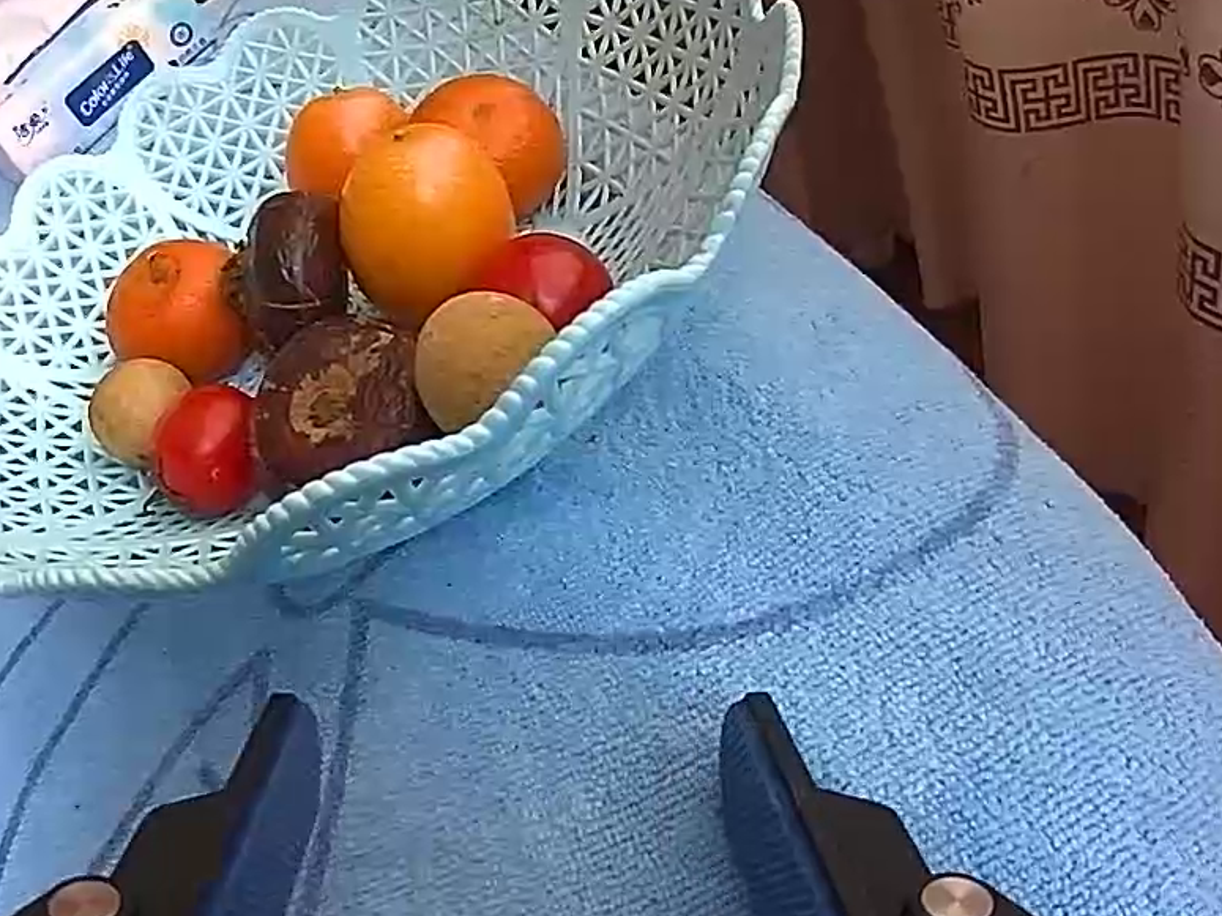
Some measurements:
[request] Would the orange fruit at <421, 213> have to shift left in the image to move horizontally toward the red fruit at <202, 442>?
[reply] yes
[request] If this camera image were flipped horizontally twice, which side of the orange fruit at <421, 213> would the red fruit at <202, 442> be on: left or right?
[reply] left
